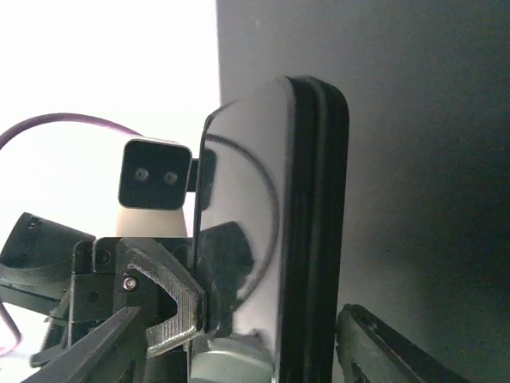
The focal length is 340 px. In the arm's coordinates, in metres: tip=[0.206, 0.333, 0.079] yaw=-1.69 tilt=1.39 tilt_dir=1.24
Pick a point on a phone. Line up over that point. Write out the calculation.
Phone: at (268, 227)
Spot straight below the gripper: (463, 298)
Offset right in the image ≈ -0.001 m
Offset up in the image ≈ 0.028 m
Image right, in the arm's axes = (cos(yaw), sin(yaw)) = (cos(-1.69), sin(-1.69)) = (-0.119, -0.993)
Image up, in the arm's axes = (-sin(yaw), cos(yaw)) = (0.993, -0.119)
Move = offset right × image right + offset up × image up = -0.001 × (-0.119, -0.993) + 0.028 × (0.993, -0.119) = (0.028, -0.002) m
New position = tip + move = (0.206, 0.333) + (0.028, -0.002) = (0.234, 0.331) m
Length of the move = √(0.028² + (-0.002)²) = 0.028 m
Lined up before the move (within 0.02 m)? 0.028 ≥ 0.02, so no
